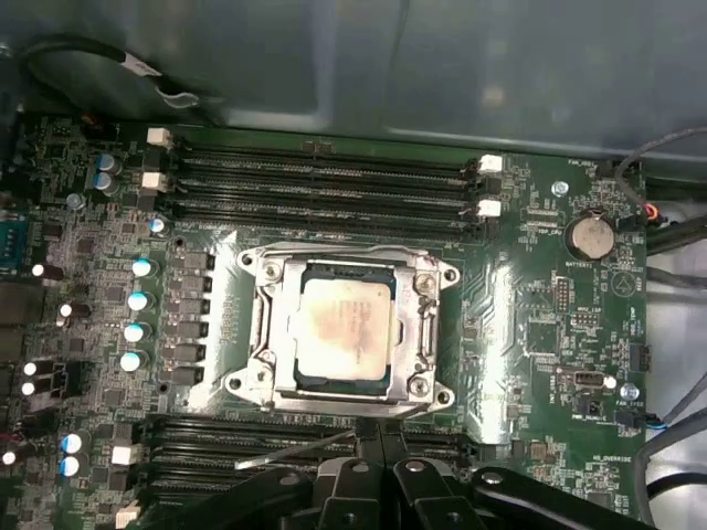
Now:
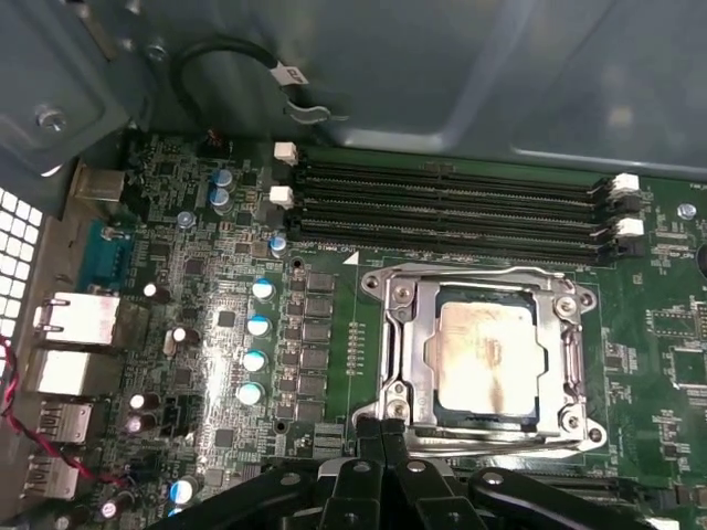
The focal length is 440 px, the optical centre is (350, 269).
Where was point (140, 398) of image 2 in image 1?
[33, 366]
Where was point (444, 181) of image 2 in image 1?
[319, 162]
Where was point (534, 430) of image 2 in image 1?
[384, 393]
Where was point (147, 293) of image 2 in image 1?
[36, 273]
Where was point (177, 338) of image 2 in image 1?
[64, 314]
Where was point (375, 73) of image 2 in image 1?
[224, 64]
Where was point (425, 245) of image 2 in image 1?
[300, 224]
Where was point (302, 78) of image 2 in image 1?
[153, 71]
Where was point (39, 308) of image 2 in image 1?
out of view
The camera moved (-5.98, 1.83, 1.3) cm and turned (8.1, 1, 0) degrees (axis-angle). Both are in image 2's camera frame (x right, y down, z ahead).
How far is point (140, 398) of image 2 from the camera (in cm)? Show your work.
Same point in image 1: (33, 366)
Lens distortion: small
Corrected for the turn = (33, 366) rotated by (-8.1, -1, 0) degrees = (7, 436)
Shift in x = 7 - 140 = -133 px
Pixels from centre = 7 - 350 = -343 px
Depth = (focal length * move right - pixels from centre * move ahead) / shift = (440 * (-5.98) - (-343) * 1.3) / (-133) = (-2631.2 - (-445.9)) / (-133) = -2185.3 / (-133) = 16.4 cm
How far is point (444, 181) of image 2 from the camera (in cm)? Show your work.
Same point in image 1: (319, 162)
Lens distortion: small
Corrected for the turn = (319, 162) rotated by (-8.1, -1, 0) degrees = (312, 226)
Shift in x = 312 - 444 = -132 px
Pixels from centre = 312 - 350 = -38 px
Depth = (focal length * move right - pixels from centre * move ahead) / shift = (440 * (-5.98) - (-38) * 1.3) / (-132) = (-2631.2 - (-49.4)) / (-132) = -2581.8 / (-132) = 19.6 cm
